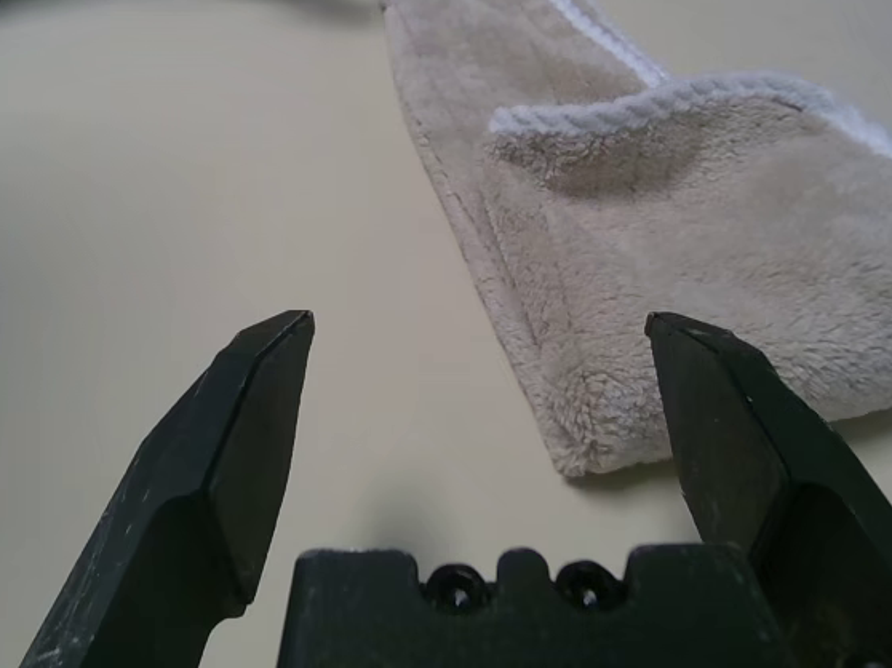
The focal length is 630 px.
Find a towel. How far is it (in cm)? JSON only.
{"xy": [609, 189], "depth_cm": 20.3}
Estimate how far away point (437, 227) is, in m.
0.228
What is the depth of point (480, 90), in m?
0.283
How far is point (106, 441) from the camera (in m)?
0.166
